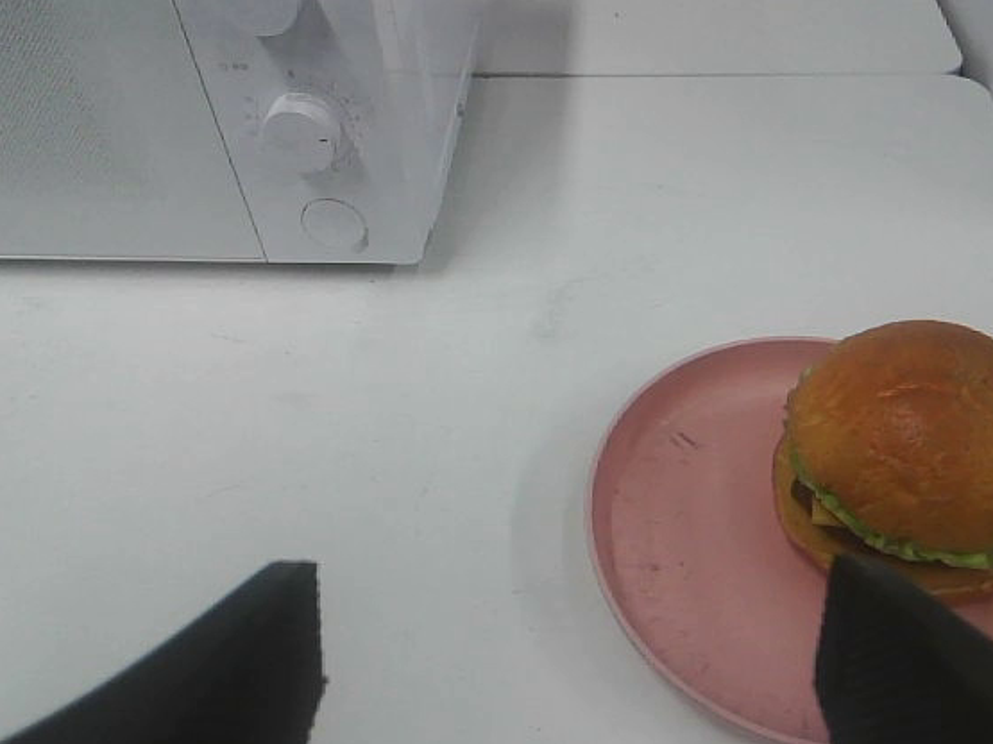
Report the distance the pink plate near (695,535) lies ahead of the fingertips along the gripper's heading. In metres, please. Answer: about 0.260 metres
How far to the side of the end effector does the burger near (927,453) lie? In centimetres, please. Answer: 13.5 centimetres to the right
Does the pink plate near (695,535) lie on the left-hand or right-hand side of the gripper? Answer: right
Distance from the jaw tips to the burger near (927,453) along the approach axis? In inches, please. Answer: about 7.7 inches
